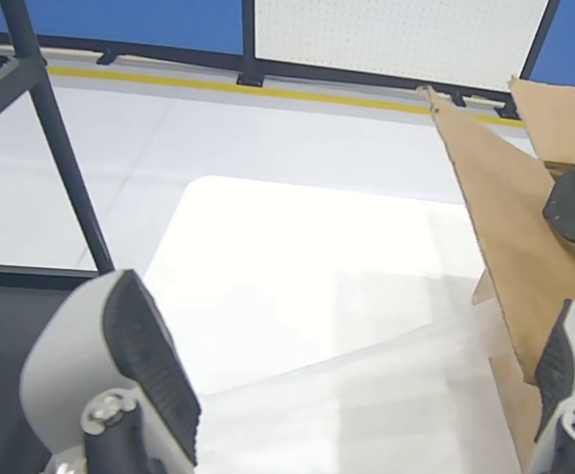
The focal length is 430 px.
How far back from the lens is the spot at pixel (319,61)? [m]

2.36

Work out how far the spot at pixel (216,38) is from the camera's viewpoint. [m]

2.33

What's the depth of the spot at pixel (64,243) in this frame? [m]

1.42

